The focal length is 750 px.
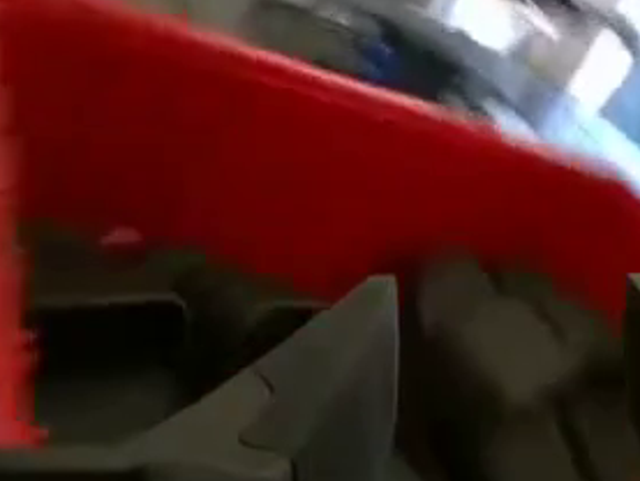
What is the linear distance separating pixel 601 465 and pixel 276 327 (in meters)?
0.300

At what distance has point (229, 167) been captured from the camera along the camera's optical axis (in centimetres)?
46.3

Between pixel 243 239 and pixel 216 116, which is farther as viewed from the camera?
pixel 243 239

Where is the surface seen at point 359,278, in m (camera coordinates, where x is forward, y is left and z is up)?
(0.589, -0.032, -0.029)

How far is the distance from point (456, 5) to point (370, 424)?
399.7 cm

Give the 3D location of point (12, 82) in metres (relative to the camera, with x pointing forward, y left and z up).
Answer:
(0.384, 0.146, 0.077)

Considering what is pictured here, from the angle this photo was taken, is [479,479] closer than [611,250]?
Yes

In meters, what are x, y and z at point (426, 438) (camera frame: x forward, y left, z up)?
(0.527, -0.075, -0.137)

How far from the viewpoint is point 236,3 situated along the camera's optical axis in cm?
411.4

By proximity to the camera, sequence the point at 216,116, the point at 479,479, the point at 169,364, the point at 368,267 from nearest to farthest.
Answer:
the point at 169,364, the point at 216,116, the point at 479,479, the point at 368,267

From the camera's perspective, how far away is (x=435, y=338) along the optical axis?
0.523 meters

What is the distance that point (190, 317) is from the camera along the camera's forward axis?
39.3cm

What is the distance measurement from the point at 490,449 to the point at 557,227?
22.9 centimetres

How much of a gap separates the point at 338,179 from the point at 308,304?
0.098m

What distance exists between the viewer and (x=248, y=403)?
0.233ft

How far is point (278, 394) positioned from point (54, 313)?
300 millimetres

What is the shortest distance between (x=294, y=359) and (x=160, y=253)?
423 mm

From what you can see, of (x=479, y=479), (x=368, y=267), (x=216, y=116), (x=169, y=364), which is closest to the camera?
(x=169, y=364)

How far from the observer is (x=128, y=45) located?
0.389 m

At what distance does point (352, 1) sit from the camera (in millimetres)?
3674

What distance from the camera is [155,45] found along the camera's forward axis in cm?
39.3

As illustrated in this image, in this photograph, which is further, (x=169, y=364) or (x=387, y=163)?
(x=387, y=163)

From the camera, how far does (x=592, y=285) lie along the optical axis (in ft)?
2.135
